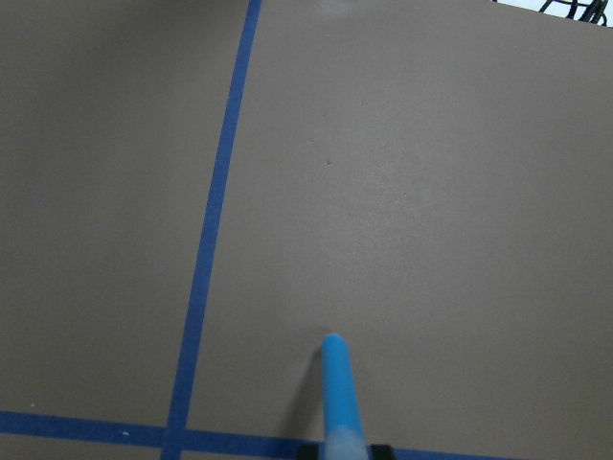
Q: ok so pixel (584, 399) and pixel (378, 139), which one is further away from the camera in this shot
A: pixel (378, 139)
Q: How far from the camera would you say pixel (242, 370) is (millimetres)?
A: 250
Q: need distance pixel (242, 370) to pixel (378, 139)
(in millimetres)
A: 194
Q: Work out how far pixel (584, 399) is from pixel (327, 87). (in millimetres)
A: 279
